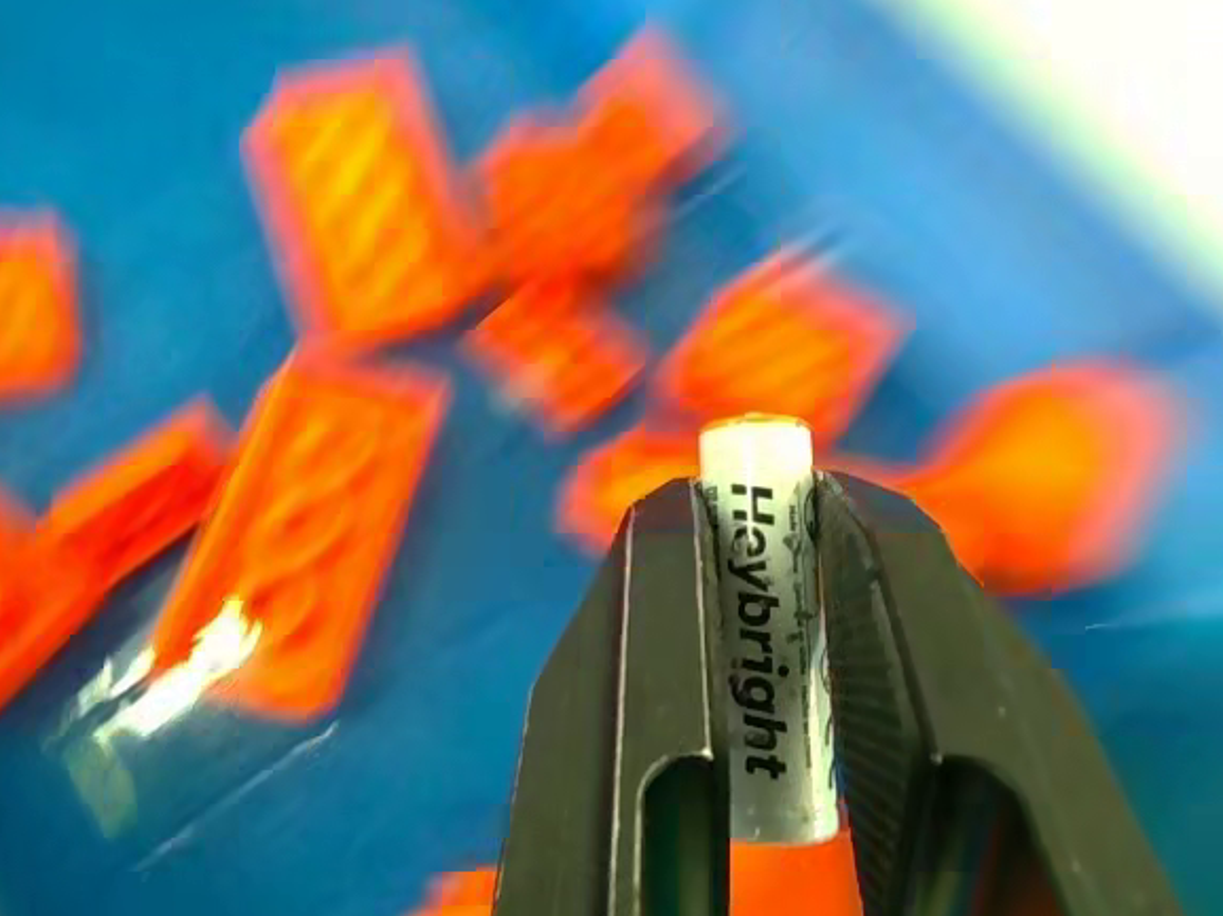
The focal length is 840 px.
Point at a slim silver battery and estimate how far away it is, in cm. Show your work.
Location: (756, 458)
Opposite edges: (753, 415), (784, 843)
Apparent size = √((784 − 753)² + (843 − 415)²) = 429 px
Physical size ≈ 4.7 cm
Distance from the camera = focal length × physical size / apparent size = 840 × 4.7 / 429 = 9.2 cm
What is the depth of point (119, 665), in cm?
15.0
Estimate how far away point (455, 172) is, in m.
0.20
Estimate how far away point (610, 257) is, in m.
0.19
